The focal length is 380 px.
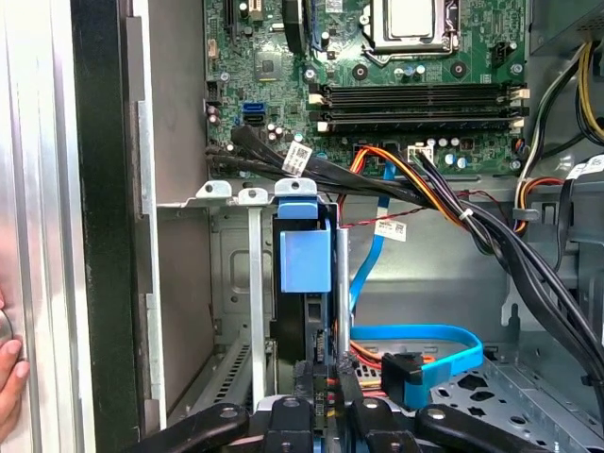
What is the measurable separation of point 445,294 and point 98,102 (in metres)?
0.28

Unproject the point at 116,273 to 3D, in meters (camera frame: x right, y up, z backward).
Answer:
(-0.071, -0.016, -0.143)

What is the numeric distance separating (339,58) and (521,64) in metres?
0.14

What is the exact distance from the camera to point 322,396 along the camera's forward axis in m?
0.14

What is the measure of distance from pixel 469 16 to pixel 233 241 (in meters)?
0.25

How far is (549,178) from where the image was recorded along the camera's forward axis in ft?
0.85

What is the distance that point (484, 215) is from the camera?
23.6cm

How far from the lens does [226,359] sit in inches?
10.82

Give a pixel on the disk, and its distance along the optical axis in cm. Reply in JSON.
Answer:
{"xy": [305, 275], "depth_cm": 15.7}

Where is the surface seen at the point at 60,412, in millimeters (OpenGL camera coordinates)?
(-218, -165, -337)

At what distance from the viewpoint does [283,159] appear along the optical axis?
229mm

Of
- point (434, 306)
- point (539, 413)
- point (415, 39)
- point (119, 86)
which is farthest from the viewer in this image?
point (434, 306)

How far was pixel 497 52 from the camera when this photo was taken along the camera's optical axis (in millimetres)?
275

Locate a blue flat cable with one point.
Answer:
[414,335]

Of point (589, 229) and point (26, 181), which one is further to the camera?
point (26, 181)

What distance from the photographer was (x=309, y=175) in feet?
0.75

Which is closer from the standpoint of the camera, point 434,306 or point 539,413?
point 539,413

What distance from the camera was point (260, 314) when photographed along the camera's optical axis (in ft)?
0.53

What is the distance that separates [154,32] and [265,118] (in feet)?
0.34

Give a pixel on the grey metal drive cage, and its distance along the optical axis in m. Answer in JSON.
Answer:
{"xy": [253, 282], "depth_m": 0.161}
